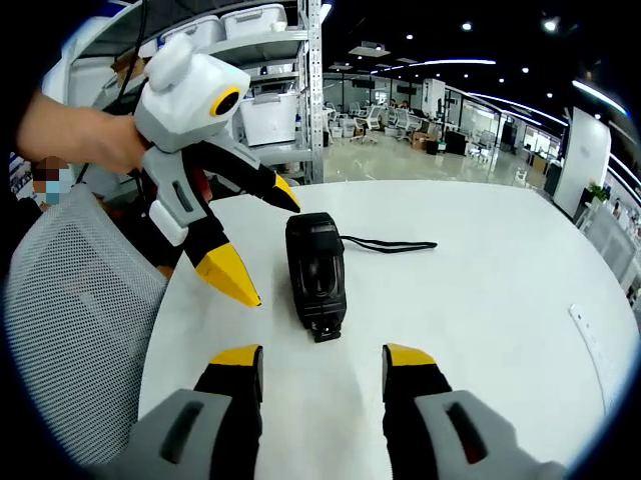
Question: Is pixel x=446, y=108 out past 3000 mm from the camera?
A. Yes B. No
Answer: A.

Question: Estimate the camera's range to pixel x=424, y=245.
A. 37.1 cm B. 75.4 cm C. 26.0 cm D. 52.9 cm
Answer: C.

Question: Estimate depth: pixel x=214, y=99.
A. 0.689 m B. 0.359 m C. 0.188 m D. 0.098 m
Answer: D.

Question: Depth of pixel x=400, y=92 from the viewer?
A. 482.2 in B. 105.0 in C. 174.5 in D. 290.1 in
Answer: C.

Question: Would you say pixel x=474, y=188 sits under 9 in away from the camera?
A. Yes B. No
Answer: B.

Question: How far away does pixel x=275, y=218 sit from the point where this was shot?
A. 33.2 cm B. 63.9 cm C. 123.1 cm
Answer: A.

